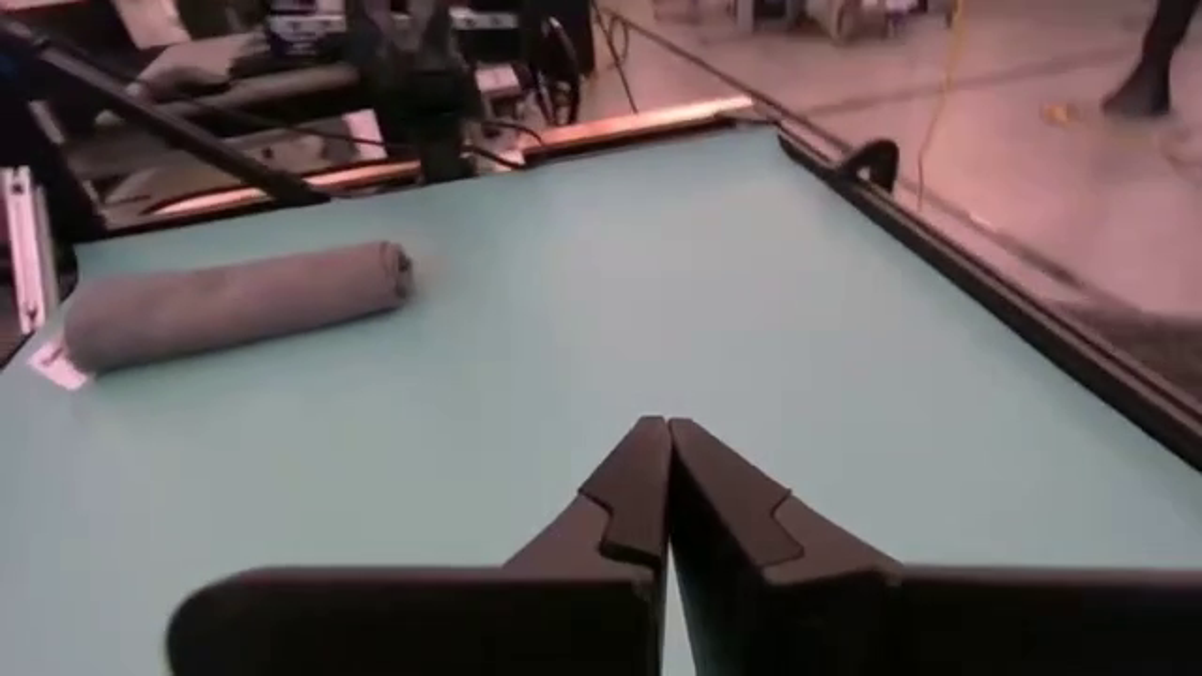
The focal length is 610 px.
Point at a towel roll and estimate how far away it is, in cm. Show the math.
Position in the image: (160, 316)
Endpoints: (230, 266), (246, 343)
Size in pixels = √((246 − 230)² + (343 − 266)²) = 79 px
Real size ≈ 7.0 cm
Depth = focal length × real size / size in pixels = 610 × 7.0 / 79 = 54.1 cm
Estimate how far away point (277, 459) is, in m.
0.388
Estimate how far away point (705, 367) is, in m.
0.424
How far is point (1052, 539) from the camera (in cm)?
28.5
